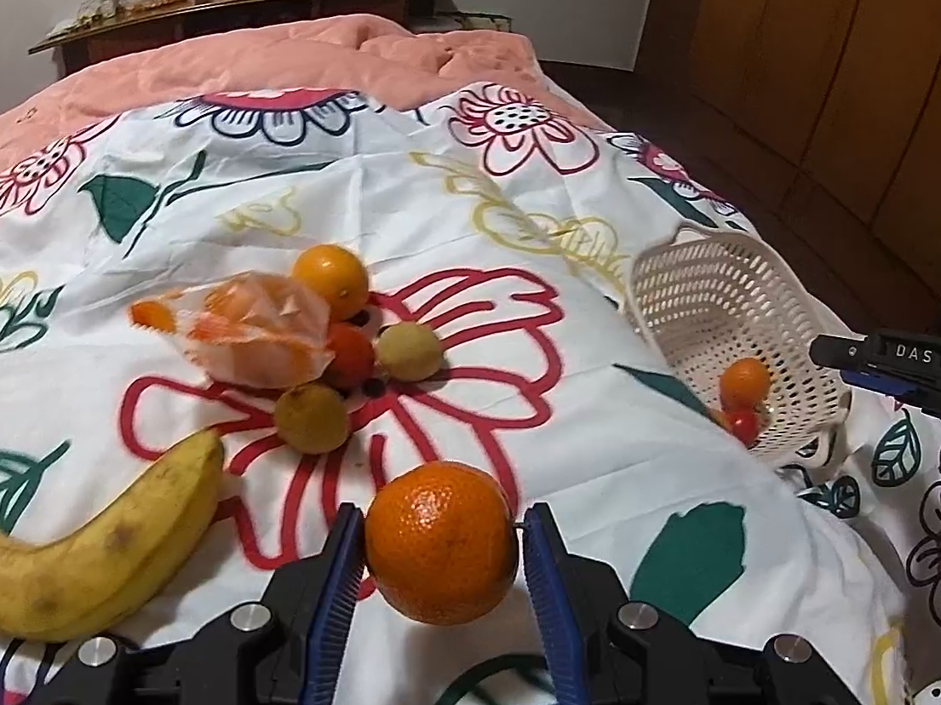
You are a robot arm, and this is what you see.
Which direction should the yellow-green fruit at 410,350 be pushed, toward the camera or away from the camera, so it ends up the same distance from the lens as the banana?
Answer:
toward the camera
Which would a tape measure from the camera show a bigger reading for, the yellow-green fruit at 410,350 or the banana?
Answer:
the yellow-green fruit
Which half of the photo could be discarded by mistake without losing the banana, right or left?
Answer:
right
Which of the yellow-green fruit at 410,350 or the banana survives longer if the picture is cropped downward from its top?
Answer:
the banana
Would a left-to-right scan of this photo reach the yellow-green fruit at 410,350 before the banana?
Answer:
no
